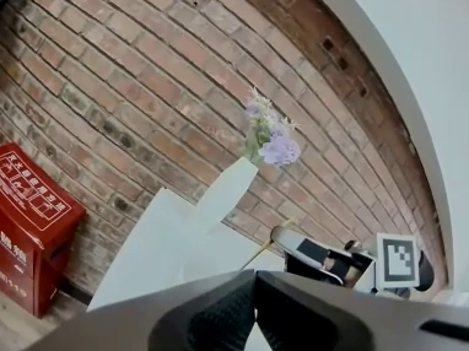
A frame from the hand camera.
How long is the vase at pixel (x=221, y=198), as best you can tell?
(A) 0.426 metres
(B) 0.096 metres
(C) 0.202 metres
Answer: C
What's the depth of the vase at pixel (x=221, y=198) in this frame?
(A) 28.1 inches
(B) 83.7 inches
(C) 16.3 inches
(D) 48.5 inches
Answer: C
